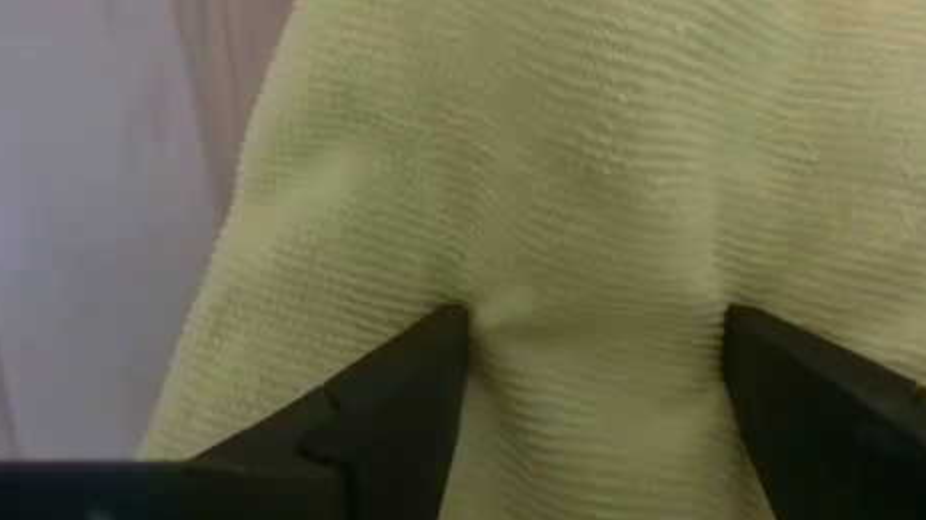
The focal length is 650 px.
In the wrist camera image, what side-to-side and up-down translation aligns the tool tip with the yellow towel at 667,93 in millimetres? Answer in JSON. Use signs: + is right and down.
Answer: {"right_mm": 9, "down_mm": -39}
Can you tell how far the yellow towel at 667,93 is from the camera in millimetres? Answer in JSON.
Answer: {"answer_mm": 95}
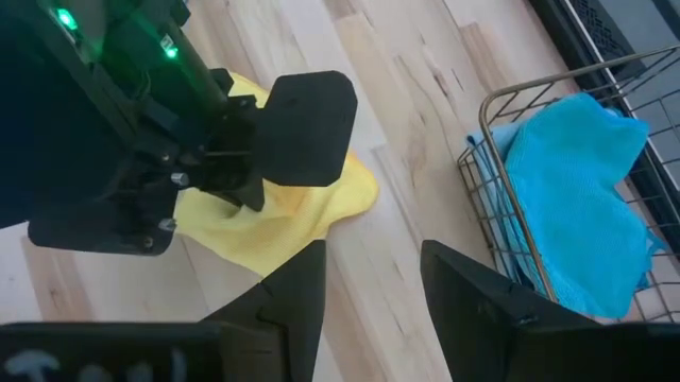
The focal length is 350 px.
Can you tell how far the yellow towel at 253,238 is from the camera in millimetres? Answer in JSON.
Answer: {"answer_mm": 315}
